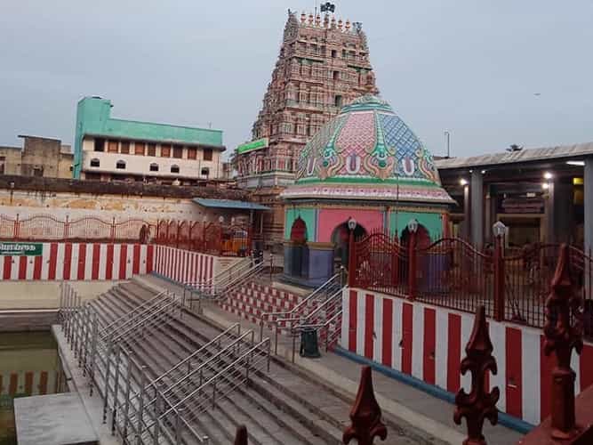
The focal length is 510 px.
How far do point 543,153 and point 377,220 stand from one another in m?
5.84

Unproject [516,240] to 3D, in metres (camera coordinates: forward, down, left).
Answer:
(21.87, 0.77, -9.30)

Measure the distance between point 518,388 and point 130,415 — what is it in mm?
5586

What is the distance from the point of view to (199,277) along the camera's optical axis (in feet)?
51.6

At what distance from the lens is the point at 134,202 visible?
23267 millimetres

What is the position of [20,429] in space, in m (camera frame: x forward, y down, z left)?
(8.11, 3.40, 4.55)

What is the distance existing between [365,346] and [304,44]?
24165 mm

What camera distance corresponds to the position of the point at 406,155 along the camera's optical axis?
41.3 feet

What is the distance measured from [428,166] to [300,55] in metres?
18.3

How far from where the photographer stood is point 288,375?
812 cm

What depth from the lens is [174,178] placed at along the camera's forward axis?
3676 cm

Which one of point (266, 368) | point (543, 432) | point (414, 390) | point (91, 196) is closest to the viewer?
point (543, 432)

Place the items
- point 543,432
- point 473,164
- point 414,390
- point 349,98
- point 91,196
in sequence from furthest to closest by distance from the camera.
point 349,98 > point 91,196 > point 473,164 > point 414,390 > point 543,432

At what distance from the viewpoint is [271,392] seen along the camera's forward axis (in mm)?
7561

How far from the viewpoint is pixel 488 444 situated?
530cm

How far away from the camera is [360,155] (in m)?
12.3

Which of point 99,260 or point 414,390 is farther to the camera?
point 99,260

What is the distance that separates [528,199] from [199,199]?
47.0 ft

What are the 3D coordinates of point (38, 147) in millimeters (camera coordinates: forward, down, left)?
(37491, -5709, 19586)

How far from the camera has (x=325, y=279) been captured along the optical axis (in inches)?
465

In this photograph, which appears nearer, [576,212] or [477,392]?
[477,392]

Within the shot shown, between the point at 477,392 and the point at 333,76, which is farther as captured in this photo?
the point at 333,76

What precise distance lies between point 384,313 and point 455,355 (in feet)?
5.00
